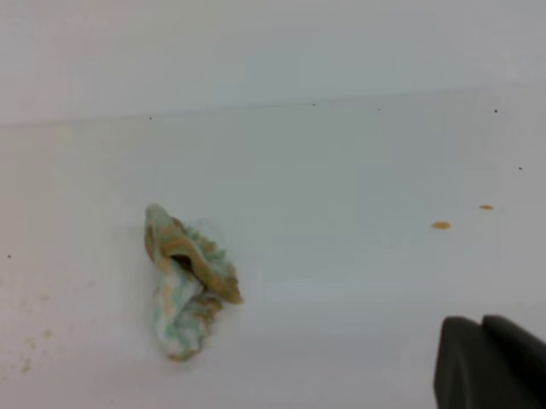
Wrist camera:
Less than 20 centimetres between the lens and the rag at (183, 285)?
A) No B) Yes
A
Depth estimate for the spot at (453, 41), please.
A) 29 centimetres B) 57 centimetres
B
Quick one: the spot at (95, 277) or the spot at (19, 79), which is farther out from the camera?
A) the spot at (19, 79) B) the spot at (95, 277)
A
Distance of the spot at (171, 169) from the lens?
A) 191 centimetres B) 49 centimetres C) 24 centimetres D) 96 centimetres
B
